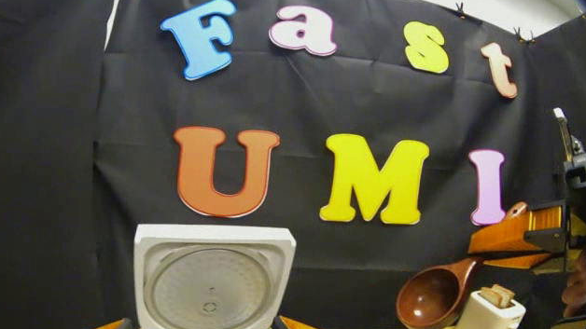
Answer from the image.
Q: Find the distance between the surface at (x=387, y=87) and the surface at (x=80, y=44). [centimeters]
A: 95.5 cm
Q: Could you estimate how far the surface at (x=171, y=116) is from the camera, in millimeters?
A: 841 mm
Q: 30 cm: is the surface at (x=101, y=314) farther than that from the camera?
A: Yes
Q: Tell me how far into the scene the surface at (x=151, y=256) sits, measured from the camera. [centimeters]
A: 33.8 cm
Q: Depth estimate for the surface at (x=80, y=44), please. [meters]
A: 0.677 m
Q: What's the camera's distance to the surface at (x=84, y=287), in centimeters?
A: 66.1 cm
